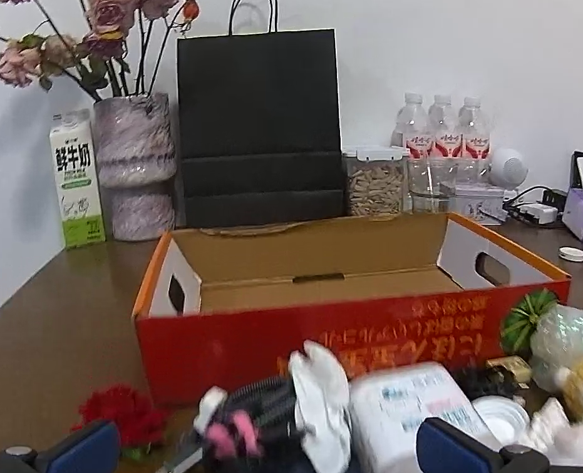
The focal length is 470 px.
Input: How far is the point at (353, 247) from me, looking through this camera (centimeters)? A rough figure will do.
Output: 52
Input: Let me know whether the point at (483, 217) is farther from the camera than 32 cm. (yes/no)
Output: yes
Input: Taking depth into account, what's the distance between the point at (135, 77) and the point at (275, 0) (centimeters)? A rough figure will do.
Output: 28
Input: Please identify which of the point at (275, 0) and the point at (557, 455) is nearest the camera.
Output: point at (557, 455)
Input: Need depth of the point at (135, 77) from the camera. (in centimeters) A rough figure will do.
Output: 70
